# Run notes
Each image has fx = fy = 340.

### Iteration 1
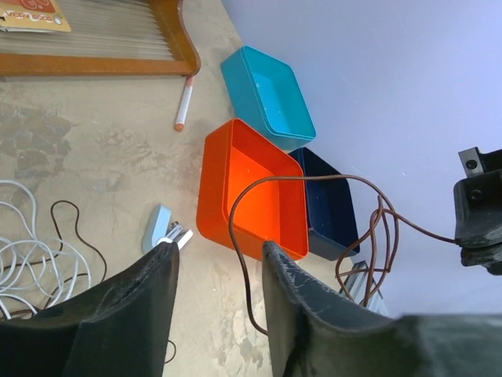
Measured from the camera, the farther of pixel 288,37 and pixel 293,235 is pixel 288,37.

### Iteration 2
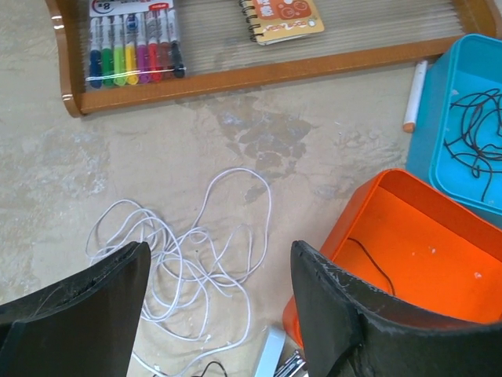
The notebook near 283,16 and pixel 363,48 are 104 millimeters apart.
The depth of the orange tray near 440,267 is 353 millimeters.
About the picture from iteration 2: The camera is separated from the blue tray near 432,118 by 358 millimeters.
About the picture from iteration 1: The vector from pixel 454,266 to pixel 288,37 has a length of 601 millimeters.
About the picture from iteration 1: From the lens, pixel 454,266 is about 711 millimeters away.
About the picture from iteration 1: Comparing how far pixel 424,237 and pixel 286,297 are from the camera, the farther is pixel 424,237.
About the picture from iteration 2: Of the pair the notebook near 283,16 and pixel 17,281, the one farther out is the notebook near 283,16.
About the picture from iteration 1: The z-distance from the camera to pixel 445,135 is 652 millimeters.
